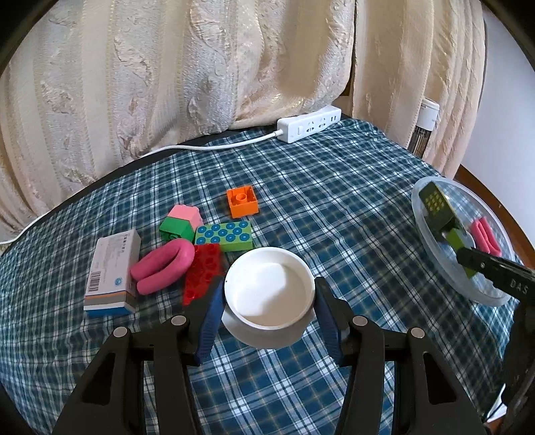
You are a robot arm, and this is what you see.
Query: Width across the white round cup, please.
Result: 4.9 centimeters
